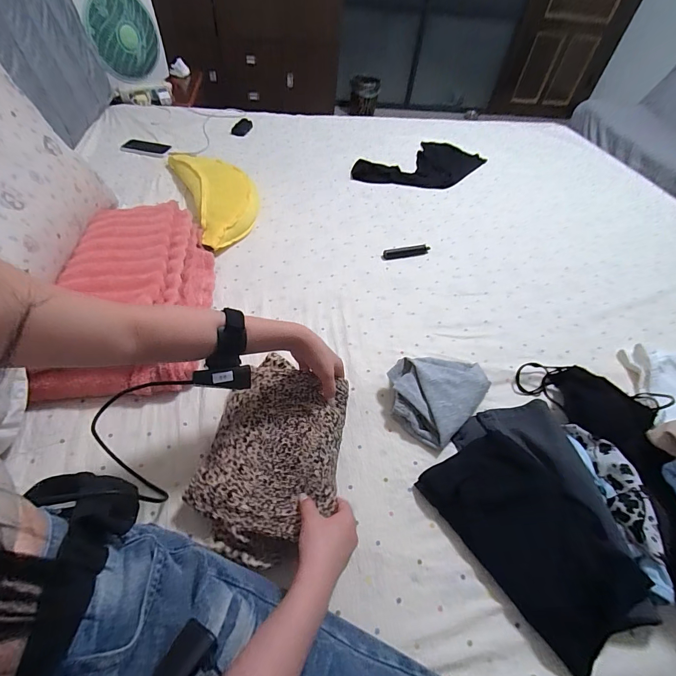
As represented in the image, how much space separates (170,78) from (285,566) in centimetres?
196.8

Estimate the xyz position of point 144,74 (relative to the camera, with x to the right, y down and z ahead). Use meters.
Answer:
(-0.821, -1.120, 1.489)

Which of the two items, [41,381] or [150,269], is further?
[150,269]

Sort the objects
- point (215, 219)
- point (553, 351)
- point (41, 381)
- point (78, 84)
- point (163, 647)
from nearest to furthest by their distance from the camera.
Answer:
point (163, 647) → point (41, 381) → point (553, 351) → point (215, 219) → point (78, 84)

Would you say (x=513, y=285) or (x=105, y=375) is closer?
(x=105, y=375)

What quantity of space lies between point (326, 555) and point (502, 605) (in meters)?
0.249

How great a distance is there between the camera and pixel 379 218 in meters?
1.006

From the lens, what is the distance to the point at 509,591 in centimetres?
44.7

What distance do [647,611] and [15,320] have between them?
682mm

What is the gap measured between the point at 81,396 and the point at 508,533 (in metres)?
0.660

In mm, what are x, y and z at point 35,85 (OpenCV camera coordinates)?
(-796, -664, 925)

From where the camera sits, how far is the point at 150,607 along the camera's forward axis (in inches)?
11.81

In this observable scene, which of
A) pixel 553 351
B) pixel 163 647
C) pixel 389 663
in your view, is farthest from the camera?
pixel 553 351

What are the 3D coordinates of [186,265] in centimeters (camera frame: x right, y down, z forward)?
(-30.0, -14.3, 69.4)

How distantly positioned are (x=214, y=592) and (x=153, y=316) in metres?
0.281

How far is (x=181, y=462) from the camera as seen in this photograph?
1.719ft

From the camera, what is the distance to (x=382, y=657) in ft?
1.224

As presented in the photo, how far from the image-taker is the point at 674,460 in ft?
1.584

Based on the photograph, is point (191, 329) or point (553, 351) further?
point (553, 351)

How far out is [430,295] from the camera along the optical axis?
812mm

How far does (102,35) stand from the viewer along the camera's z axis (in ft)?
4.424

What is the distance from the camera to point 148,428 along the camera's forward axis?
1.801ft

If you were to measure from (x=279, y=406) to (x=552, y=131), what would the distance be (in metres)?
1.822
